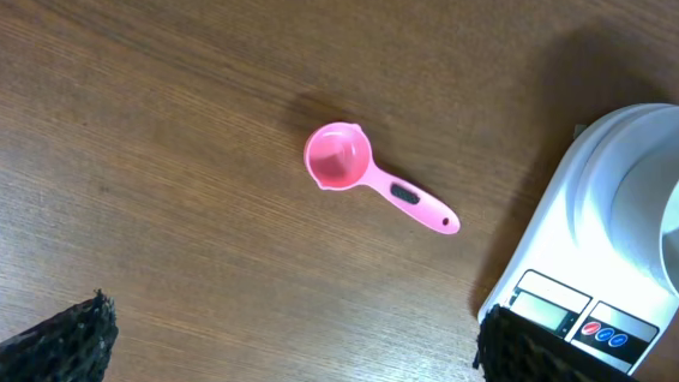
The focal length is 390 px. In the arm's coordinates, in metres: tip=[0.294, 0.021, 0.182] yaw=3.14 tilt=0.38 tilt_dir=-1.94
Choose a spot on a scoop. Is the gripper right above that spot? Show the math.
Scoop: at (342, 167)
Where the gripper would land: (265, 206)
Offset right in the picture: about 0.055 m
Offset up in the picture: about 0.028 m
Picture right, in the arm's axes = (cos(yaw), sin(yaw)) = (cos(3.14), sin(3.14)) = (-1.000, 0.002)
Picture up, in the arm's axes = (-sin(yaw), cos(yaw)) = (-0.002, -1.000)
Move = offset right * picture right + offset up * picture up = 0.055 * (-1.000, 0.002) + 0.028 * (-0.002, -1.000) = (-0.055, -0.028) m
New position = tip + move = (0.294, 0.021) + (-0.055, -0.028) = (0.239, -0.007) m
Length of the move = sqrt((-0.055)^2 + (-0.028)^2) = 0.062 m
Lined up (within 0.02 m)? 0.062 >= 0.02, so no
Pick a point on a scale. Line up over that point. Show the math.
Scale: at (571, 286)
Where the gripper would land: (265, 206)
Offset right in the picture: about 0.240 m
Offset up in the picture: about -0.066 m
Picture right, in the arm's axes = (cos(yaw), sin(yaw)) = (cos(3.14), sin(3.14)) = (-1.000, 0.002)
Picture up, in the arm's axes = (-sin(yaw), cos(yaw)) = (-0.002, -1.000)
Move = offset right * picture right + offset up * picture up = 0.240 * (-1.000, 0.002) + (-0.066) * (-0.002, -1.000) = (-0.240, 0.066) m
New position = tip + move = (0.294, 0.021) + (-0.240, 0.066) = (0.054, 0.087) m
Length of the move = sqrt((-0.240)^2 + 0.066^2) = 0.249 m
Lined up before the move (within 0.02 m)? 0.249 >= 0.02, so no
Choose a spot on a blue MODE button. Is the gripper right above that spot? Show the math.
Blue MODE button: at (604, 335)
Where the gripper would land: (265, 206)
Offset right in the picture: about 0.278 m
Offset up in the picture: about -0.111 m
Picture right, in the arm's axes = (cos(yaw), sin(yaw)) = (cos(3.14), sin(3.14)) = (-1.000, 0.002)
Picture up, in the arm's axes = (-sin(yaw), cos(yaw)) = (-0.002, -1.000)
Move = offset right * picture right + offset up * picture up = 0.278 * (-1.000, 0.002) + (-0.111) * (-0.002, -1.000) = (-0.278, 0.112) m
New position = tip + move = (0.294, 0.021) + (-0.278, 0.112) = (0.016, 0.133) m
Length of the move = sqrt((-0.278)^2 + 0.112^2) = 0.300 m
Lined up (within 0.02 m)? 0.300 >= 0.02, so no
